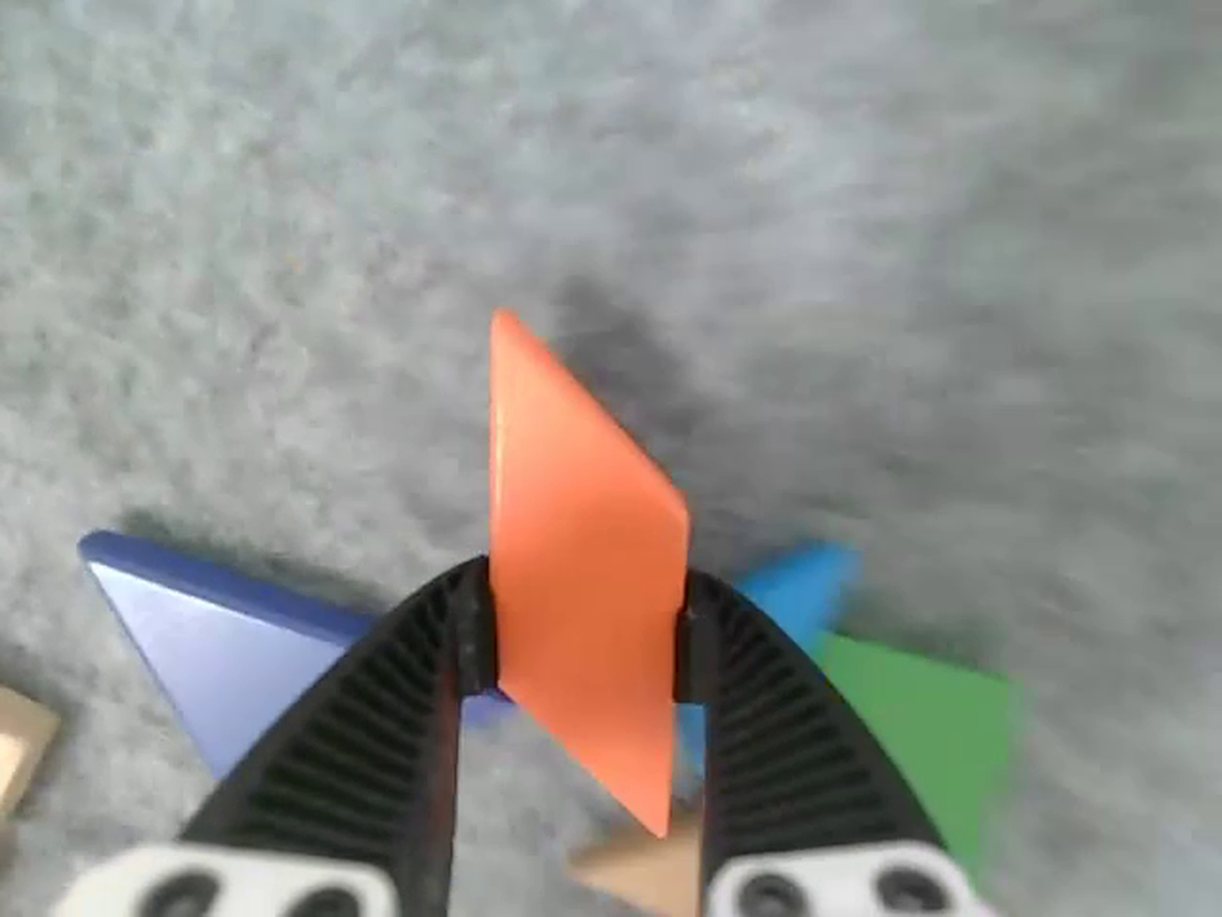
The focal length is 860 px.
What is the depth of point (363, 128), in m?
0.113
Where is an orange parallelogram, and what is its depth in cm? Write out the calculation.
Position in the image: (583, 612)
Endpoints: (489, 573), (686, 573)
Apparent size = 686 - 489 = 197 px
True size ~ 2.5 cm
Depth = focal length * true size / apparent size = 860 * 2.5 / 197 = 10.9 cm
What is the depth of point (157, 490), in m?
0.125
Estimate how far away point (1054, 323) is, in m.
0.126
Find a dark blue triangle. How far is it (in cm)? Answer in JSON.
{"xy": [210, 639], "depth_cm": 12.1}
